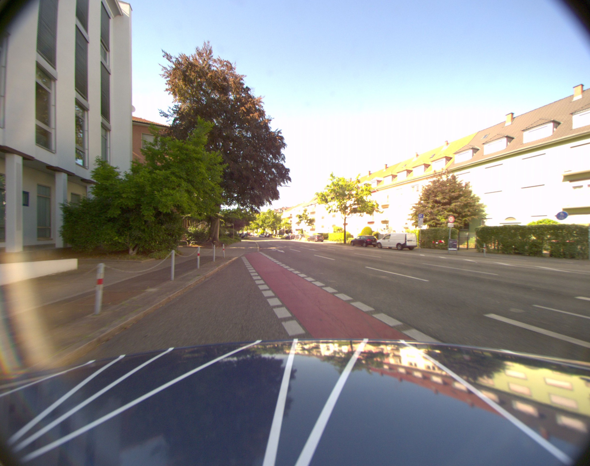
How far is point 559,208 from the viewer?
60.5ft

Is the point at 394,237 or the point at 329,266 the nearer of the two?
the point at 329,266

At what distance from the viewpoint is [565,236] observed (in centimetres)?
1400

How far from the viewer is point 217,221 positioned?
20.9m

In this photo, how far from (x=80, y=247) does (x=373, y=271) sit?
1254cm

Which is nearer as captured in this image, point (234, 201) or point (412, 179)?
point (234, 201)

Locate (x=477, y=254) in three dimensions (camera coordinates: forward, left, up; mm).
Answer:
(17637, -15434, -1646)

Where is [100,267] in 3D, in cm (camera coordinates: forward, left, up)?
(860, 812, -133)

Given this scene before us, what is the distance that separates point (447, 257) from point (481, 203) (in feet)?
51.5

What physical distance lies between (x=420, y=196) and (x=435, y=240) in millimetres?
7523

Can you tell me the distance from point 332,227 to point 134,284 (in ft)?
178

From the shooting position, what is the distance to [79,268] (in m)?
8.20

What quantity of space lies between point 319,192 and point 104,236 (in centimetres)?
2713

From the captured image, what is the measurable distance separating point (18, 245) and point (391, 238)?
981 inches

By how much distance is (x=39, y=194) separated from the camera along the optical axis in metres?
10.2

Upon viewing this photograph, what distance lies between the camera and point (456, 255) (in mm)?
17303

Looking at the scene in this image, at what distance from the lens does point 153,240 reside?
34.5 feet

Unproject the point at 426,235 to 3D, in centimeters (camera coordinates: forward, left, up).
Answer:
(2336, -1473, 3)

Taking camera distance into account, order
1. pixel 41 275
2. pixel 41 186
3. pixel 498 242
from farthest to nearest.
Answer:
1. pixel 498 242
2. pixel 41 186
3. pixel 41 275

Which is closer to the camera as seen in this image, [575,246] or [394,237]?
[575,246]

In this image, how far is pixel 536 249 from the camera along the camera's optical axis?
15469mm

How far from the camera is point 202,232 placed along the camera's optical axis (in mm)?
18807

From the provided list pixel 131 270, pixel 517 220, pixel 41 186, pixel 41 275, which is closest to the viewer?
pixel 41 275
